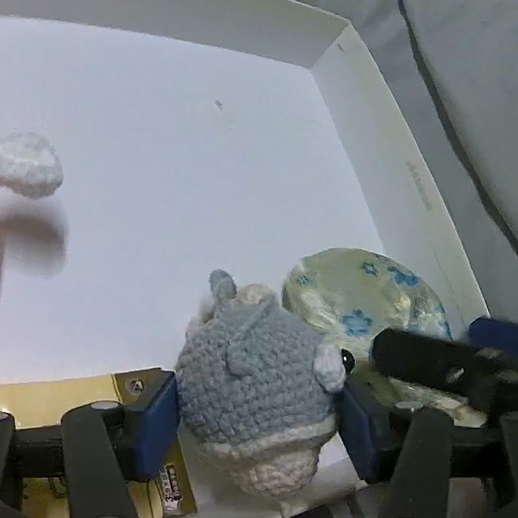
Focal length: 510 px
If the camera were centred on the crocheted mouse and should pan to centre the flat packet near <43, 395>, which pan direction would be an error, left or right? Right.
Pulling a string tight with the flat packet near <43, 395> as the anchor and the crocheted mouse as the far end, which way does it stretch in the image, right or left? Right.
